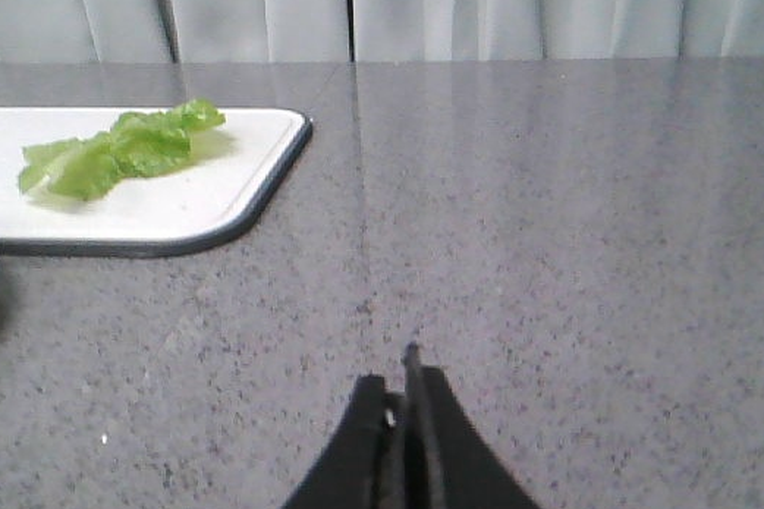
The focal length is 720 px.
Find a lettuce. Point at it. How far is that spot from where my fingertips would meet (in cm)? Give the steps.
Where the fingertips would meet: at (406, 429), depth ≈ 11.7 cm
Lettuce: at (147, 144), depth ≈ 48.2 cm
Ahead = object depth - fingertip depth = 48.2 - 11.7 = 36.5 cm
Right of the fingertips ≈ -16.3 cm
Down from the fingertips ≈ -8.9 cm
Distance = √(ahead² + right² + down²) = √(36.5² + (-16.3)² + (-8.9)²) = 41.0 cm
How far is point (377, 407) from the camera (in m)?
0.099
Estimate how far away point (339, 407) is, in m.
0.276
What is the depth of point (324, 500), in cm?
7.7
